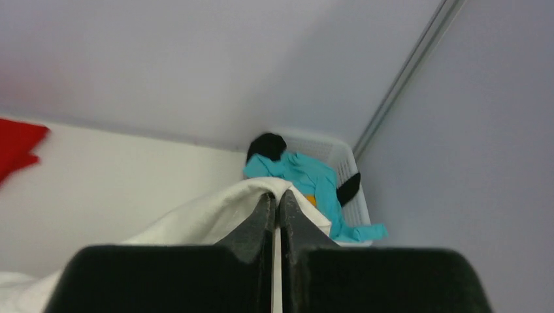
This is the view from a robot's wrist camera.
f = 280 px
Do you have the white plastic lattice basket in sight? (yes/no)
Yes
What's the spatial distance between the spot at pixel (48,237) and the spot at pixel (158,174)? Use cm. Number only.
26.3
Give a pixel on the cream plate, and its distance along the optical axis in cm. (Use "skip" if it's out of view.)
skip
